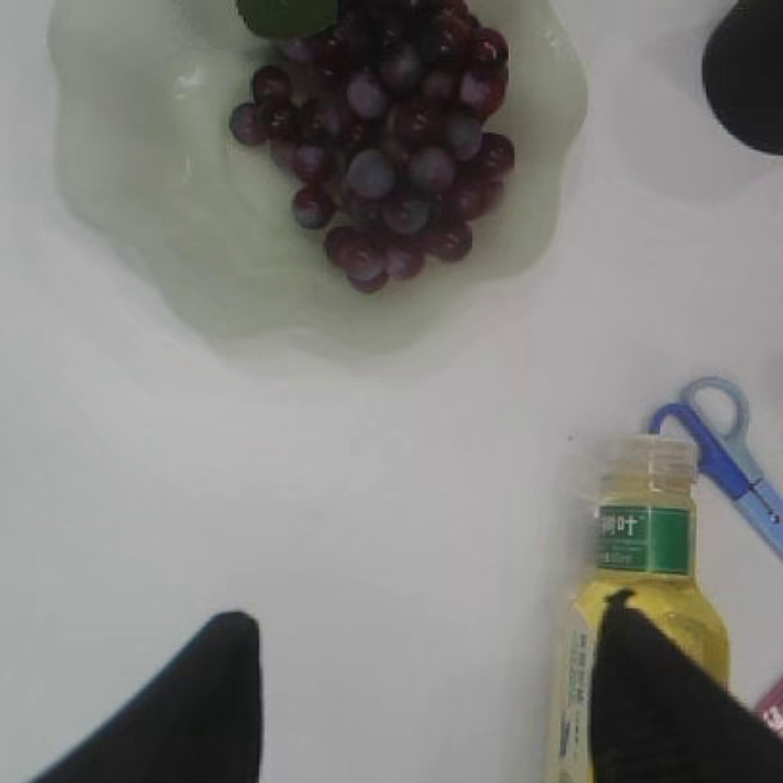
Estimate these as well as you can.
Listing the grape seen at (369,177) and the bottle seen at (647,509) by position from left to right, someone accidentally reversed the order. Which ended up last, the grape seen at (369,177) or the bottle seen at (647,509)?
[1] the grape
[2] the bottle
[1]
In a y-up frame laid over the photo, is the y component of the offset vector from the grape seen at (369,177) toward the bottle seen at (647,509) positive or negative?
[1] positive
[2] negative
[2]
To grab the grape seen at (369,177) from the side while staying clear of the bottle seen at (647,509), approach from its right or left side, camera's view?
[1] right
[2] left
[2]
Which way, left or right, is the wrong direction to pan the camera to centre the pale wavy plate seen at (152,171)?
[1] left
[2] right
[2]
